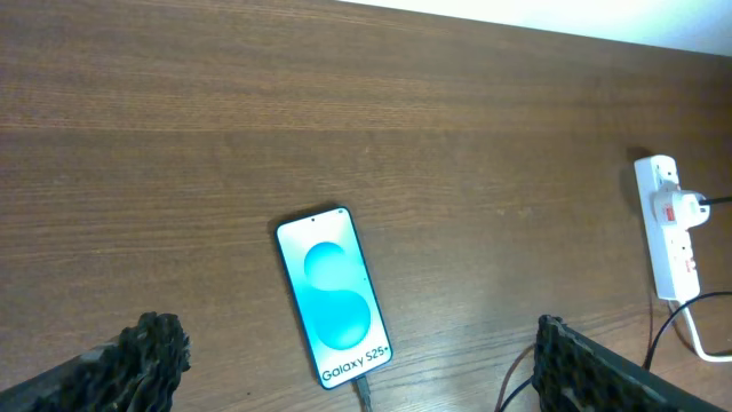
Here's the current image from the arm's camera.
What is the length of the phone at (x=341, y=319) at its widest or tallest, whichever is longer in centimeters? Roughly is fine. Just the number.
16

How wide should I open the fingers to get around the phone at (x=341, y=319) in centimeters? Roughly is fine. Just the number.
7

